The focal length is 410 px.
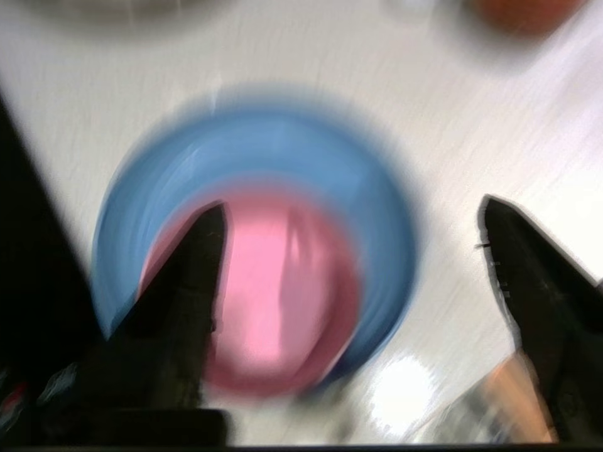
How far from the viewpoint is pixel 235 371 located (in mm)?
231

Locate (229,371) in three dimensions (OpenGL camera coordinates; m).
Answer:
(-0.040, -0.082, -0.232)

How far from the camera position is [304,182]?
10.21 inches

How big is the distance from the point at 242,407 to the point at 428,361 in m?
0.112

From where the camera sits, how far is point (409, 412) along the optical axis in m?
0.229

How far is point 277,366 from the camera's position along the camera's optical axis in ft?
0.748

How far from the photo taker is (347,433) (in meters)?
0.228

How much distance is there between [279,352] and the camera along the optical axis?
0.751 ft

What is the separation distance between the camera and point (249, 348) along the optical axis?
9.14 inches

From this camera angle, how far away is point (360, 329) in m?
0.232

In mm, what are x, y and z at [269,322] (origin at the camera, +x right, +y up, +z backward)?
(-18, -56, -236)
